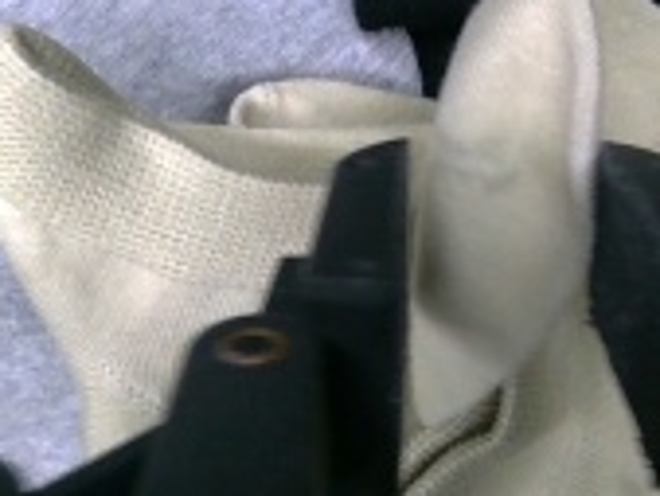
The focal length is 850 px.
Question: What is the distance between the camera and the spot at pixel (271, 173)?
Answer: About 119 mm.

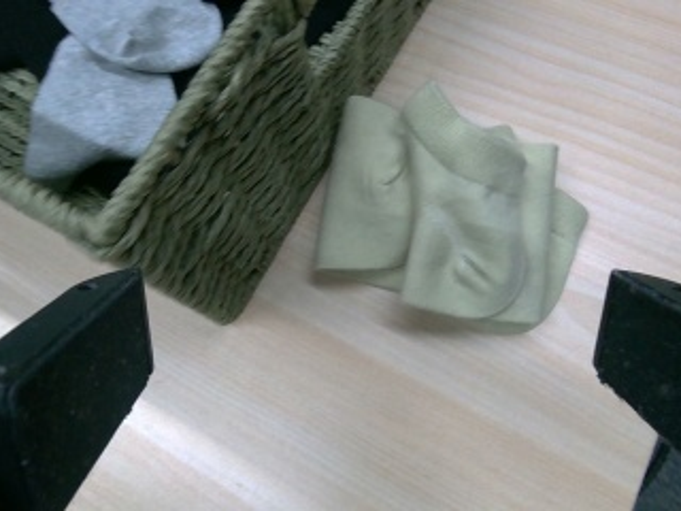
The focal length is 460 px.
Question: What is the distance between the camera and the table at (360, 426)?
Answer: About 202 mm.

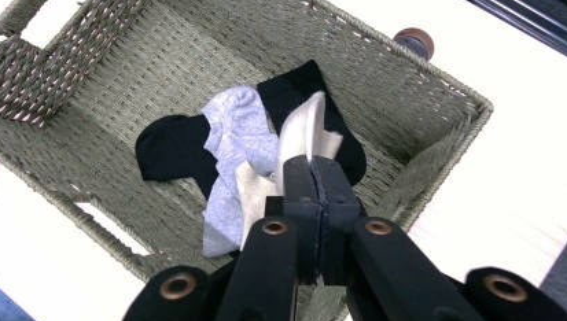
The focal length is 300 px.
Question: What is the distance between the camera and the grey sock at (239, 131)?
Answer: About 331 mm.

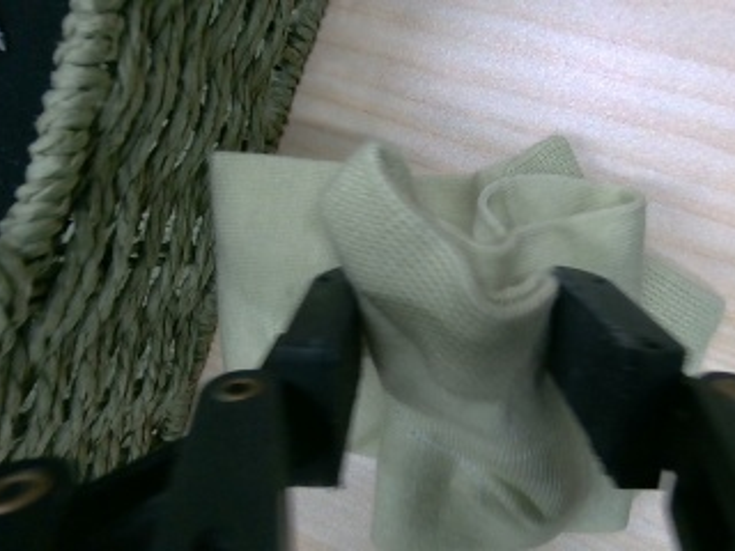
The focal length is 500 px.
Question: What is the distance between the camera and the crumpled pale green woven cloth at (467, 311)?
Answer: About 78 mm.

